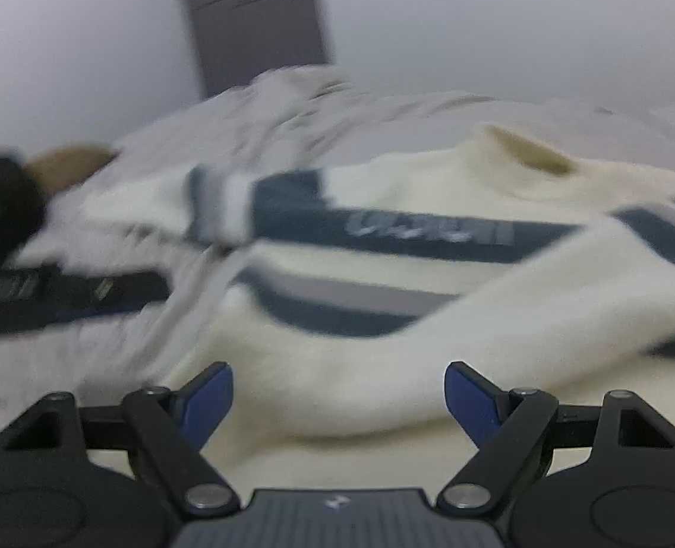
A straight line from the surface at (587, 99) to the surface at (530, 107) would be 48.0 cm long.
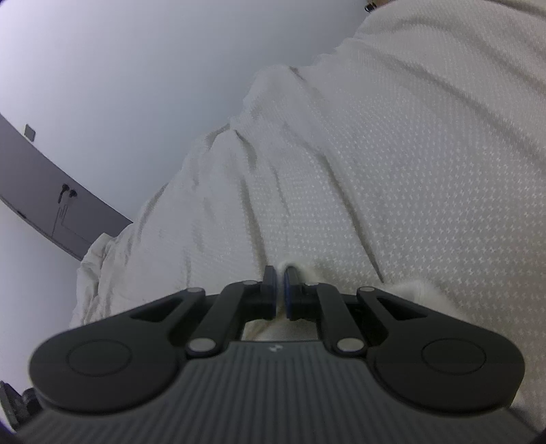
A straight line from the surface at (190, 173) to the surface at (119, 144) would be 84.0 cm long.
